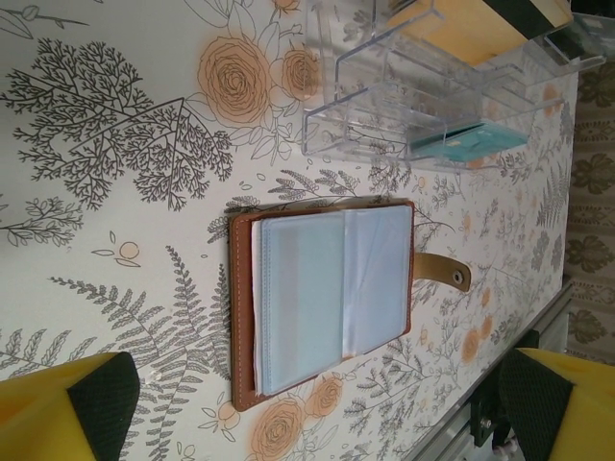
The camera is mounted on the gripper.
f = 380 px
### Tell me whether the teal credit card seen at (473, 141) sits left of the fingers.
no

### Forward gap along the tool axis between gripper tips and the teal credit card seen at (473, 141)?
Approximately 19.8 centimeters.

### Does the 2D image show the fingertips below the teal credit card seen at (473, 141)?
Yes.

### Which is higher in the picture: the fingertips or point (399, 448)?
The fingertips.

